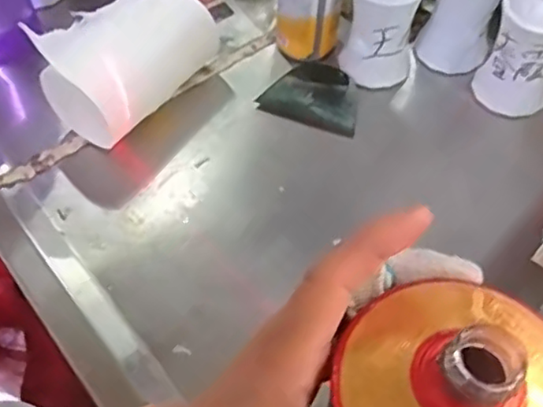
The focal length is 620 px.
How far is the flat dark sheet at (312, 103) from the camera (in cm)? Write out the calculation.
Endpoints: (254, 101), (355, 132)
Physical size ~ 8.8 cm
Size in the image = sqrt((355 - 254)**2 + (132 - 101)**2) = 106 px
Distance from the camera = focal length * physical size / size in the image = 620 * 8.8 / 106 = 51.5 cm
